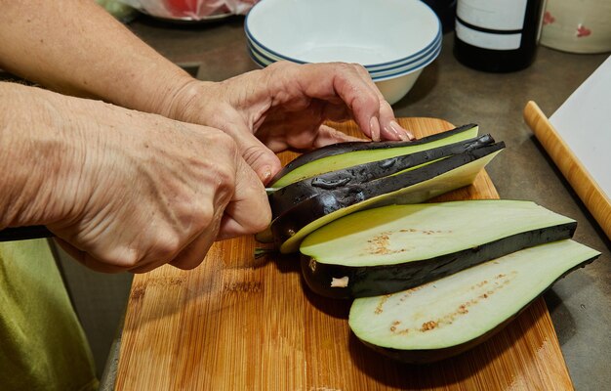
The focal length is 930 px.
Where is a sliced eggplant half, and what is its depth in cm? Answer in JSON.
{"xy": [421, 242], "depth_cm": 61.5}
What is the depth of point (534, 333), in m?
0.60
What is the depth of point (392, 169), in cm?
63.5
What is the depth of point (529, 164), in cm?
76.6
